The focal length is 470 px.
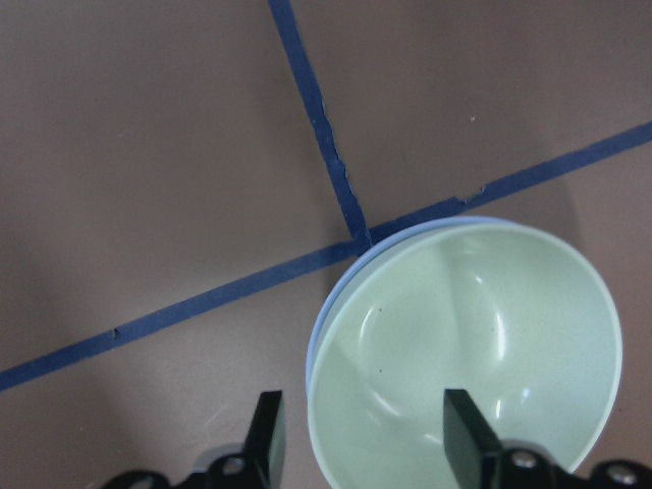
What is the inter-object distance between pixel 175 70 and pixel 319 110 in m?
0.07

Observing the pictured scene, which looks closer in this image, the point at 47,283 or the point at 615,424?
the point at 47,283

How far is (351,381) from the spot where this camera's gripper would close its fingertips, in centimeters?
7.8

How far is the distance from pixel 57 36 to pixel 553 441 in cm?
30.1

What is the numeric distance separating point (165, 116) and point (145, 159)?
0.02 meters

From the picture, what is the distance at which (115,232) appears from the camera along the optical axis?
0.24m

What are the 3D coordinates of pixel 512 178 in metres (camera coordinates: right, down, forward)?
(0.097, -0.035, 0.250)

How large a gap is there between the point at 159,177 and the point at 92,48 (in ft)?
0.22

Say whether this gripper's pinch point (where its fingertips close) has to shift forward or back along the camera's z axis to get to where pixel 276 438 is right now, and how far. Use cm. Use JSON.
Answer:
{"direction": "back", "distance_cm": 2.2}

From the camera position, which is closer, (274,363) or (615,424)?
(274,363)

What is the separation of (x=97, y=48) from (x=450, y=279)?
20.4 cm

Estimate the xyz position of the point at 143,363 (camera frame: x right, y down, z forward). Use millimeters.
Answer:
(-99, 63, 252)

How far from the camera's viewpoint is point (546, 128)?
0.25 m

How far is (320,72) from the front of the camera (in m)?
0.23

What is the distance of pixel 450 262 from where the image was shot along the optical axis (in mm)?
235

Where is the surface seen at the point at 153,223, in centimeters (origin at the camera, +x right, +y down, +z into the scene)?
(-8.9, -1.1, 24.0)

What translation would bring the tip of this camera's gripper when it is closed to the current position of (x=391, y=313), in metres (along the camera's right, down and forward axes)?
(0.020, -0.023, 0.080)

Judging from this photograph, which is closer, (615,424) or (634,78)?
(634,78)

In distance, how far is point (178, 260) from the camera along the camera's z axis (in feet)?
0.80

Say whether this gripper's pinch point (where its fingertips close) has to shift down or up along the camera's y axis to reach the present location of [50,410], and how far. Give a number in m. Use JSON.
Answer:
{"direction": "down", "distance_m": 0.031}

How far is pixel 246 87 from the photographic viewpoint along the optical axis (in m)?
0.23

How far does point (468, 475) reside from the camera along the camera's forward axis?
129 mm

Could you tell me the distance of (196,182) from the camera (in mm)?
238

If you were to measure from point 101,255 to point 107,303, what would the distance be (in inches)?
1.00

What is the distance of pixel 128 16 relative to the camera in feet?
0.73
